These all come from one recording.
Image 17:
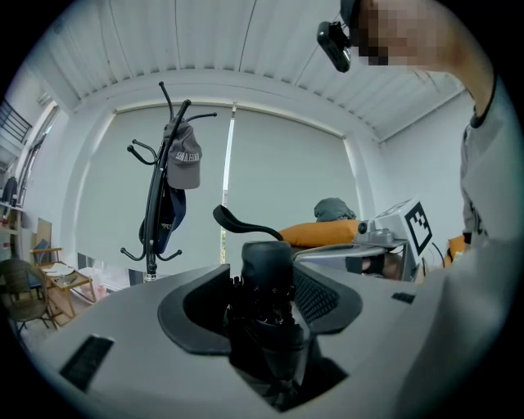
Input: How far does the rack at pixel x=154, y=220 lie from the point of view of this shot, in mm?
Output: 322 millimeters.
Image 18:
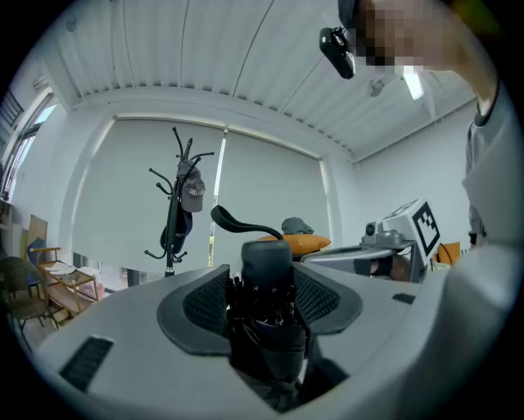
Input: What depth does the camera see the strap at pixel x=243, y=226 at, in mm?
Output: 98 millimeters.
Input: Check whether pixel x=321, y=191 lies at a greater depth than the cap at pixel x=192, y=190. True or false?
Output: True.
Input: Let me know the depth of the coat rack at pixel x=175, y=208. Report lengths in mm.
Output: 560 millimeters.
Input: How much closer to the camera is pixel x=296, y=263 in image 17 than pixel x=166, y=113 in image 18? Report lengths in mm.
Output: 1034 millimeters.
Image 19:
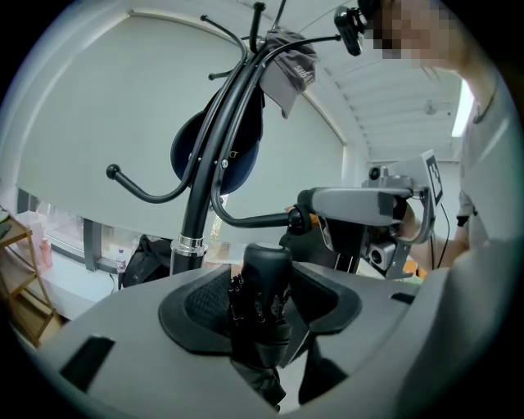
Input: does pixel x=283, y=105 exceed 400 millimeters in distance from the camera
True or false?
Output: False.
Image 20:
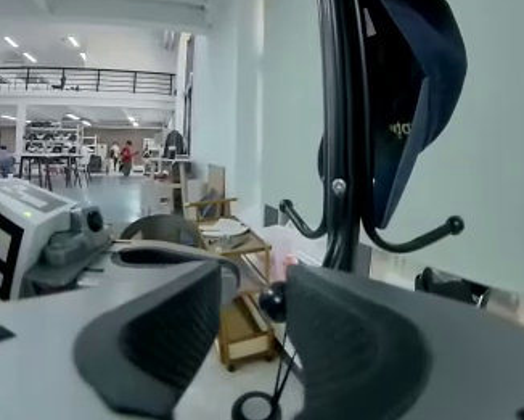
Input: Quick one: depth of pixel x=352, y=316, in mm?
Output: 71 millimeters.
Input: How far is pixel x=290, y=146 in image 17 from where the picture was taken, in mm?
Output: 1326 millimeters.
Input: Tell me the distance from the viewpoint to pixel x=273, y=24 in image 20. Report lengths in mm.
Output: 1404 millimeters.
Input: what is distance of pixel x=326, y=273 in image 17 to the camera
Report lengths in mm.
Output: 65 millimeters.
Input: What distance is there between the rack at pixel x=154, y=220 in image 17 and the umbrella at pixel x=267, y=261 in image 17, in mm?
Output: 420 millimeters.
